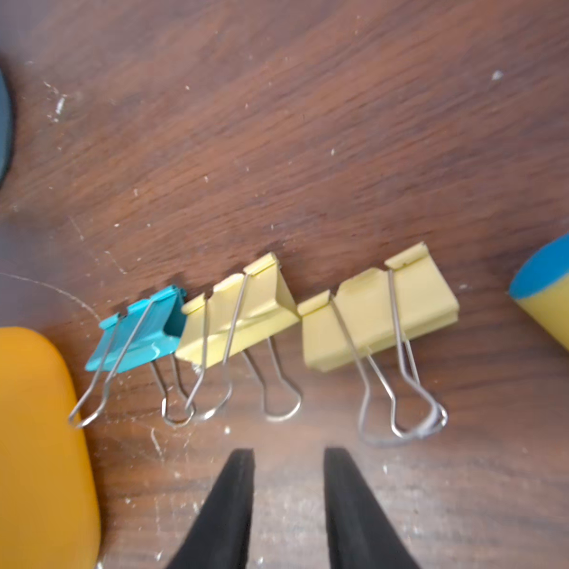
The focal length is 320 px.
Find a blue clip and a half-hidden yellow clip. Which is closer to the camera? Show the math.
Blue clip: at (157, 340), depth ≈ 13.6 cm
Half-hidden yellow clip: at (390, 305), depth ≈ 10.2 cm
Compare the depths: 10.2 < 13.6
Closer to the camera: half-hidden yellow clip
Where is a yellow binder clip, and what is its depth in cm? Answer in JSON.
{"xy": [248, 311], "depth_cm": 12.3}
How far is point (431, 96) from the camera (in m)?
0.110
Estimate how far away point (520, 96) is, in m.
0.101
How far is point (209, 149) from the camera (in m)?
0.144
